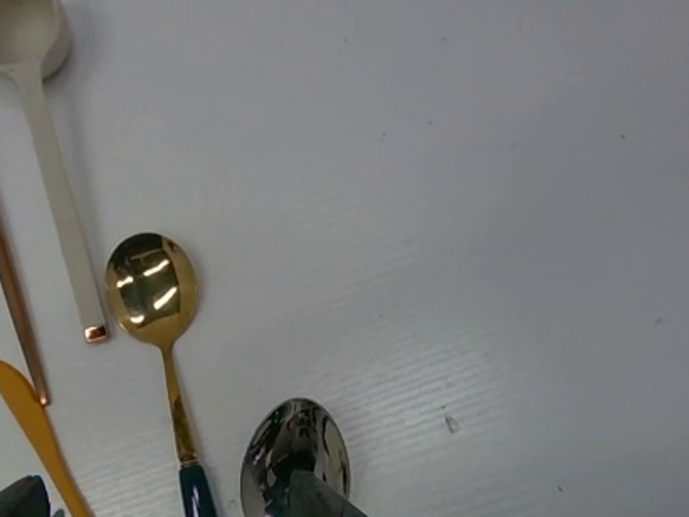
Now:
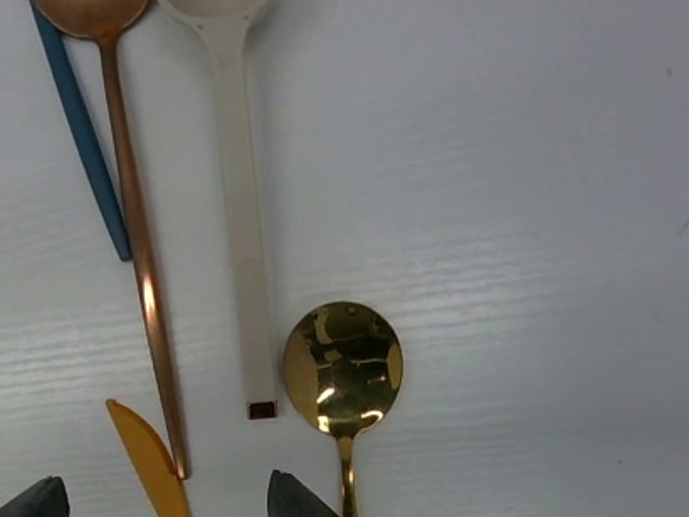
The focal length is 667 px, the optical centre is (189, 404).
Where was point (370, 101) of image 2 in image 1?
[145, 102]
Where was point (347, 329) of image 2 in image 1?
[147, 256]
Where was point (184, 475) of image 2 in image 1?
[46, 402]
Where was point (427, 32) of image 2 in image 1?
[177, 51]
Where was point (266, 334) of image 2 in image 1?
[89, 273]
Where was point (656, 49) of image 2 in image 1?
[332, 28]
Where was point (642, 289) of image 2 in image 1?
[365, 183]
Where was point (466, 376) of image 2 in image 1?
[249, 276]
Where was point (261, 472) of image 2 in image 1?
[105, 386]
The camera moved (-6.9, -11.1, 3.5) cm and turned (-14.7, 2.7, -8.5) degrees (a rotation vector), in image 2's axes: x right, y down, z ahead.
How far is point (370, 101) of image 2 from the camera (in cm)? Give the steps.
Same point in image 1: (145, 102)
Lens distortion: small
Without the rotation = (145, 102) rotated by (14.7, -2.7, 8.5) degrees = (170, -145)
Parallax in y = -145 - 101 = -246 px
Pixels from centre = -145 - 404 = -549 px
Depth = (focal length * move down - pixels from centre * move ahead) / parallax = (667 * (-11.1) - (-549) * 3.5) / (-246) = (-7403.7 - (-1921.5)) / (-246) = -5482.2 / (-246) = 22.3 cm
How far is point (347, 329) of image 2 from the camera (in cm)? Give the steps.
Same point in image 1: (147, 256)
Lens distortion: small
Without the rotation = (147, 256) rotated by (14.7, -2.7, 8.5) degrees = (148, 53)
Parallax in y = 53 - 329 = -276 px
Pixels from centre = 53 - 404 = -351 px
Depth = (focal length * move down - pixels from centre * move ahead) / parallax = (667 * (-11.1) - (-351) * 3.5) / (-276) = (-7403.7 - (-1228.5)) / (-276) = -6175.2 / (-276) = 22.4 cm
